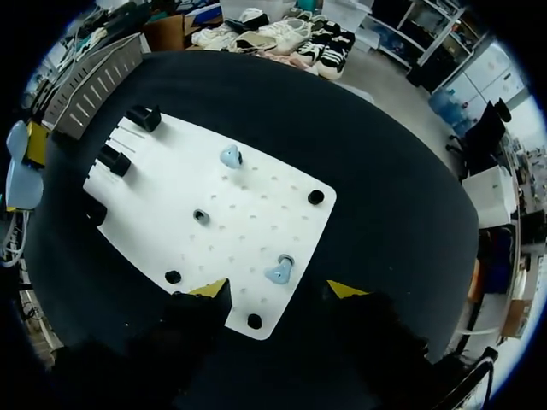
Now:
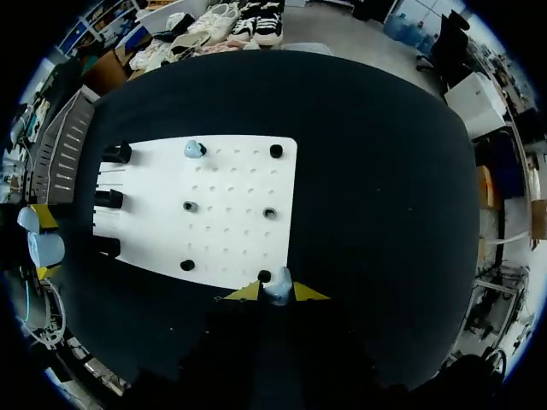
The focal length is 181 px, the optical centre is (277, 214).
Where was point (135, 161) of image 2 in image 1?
[159, 135]
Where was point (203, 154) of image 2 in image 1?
[240, 165]
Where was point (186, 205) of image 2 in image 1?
[197, 213]
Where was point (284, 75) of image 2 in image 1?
[346, 119]
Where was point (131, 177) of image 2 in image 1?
[148, 149]
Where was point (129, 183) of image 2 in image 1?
[143, 154]
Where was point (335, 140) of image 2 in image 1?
[372, 207]
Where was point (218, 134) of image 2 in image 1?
[260, 150]
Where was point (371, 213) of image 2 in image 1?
[377, 290]
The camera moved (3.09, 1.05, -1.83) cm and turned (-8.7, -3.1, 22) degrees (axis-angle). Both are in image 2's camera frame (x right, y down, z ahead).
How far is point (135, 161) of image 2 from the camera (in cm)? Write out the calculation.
Same point in image 1: (159, 135)
Lens distortion: too large to triangulate
Depth ≈ 17.3 cm
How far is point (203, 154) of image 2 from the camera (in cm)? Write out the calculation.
Same point in image 1: (240, 165)
Lens distortion: too large to triangulate
Depth ≈ 17.1 cm
